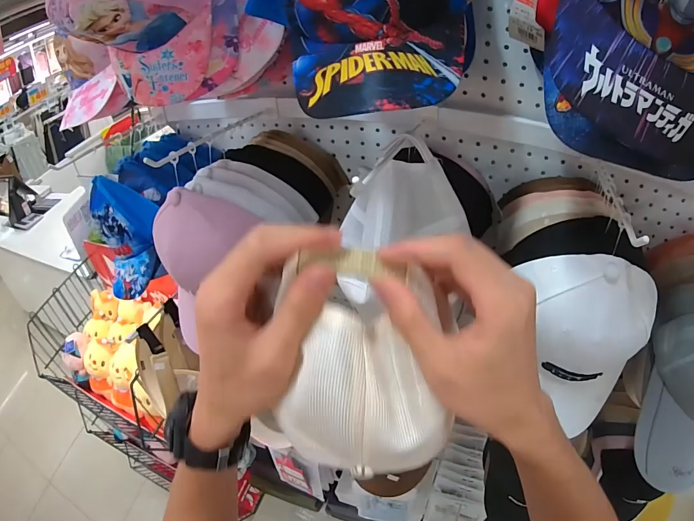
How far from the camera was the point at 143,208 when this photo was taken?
0.570 meters

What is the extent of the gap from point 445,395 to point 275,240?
135 mm

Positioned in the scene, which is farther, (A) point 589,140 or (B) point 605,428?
(B) point 605,428

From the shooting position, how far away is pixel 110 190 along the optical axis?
1.783ft

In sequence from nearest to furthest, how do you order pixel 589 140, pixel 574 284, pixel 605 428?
1. pixel 589 140
2. pixel 574 284
3. pixel 605 428

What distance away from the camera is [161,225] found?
0.433 meters

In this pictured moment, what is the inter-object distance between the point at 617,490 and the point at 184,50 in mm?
900

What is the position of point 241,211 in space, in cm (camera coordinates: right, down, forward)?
(-12.3, -5.9, 45.2)

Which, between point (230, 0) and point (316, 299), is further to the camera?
point (230, 0)

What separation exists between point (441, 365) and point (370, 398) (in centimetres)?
4.7

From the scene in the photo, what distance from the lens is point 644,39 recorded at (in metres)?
0.159

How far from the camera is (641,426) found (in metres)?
0.366

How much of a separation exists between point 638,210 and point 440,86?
1.348ft

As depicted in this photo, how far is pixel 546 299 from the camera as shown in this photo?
1.061ft

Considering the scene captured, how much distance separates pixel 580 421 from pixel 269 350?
0.378 metres

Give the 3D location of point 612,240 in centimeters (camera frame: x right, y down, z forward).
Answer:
(23.0, -2.5, 28.9)

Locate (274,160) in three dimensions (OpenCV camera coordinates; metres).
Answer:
(-0.105, -0.146, 0.556)

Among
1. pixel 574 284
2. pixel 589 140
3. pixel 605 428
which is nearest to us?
pixel 589 140

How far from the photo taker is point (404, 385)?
242 mm

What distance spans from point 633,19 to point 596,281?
0.220m

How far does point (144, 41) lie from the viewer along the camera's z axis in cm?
29.5

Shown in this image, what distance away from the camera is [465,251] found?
20.9 centimetres
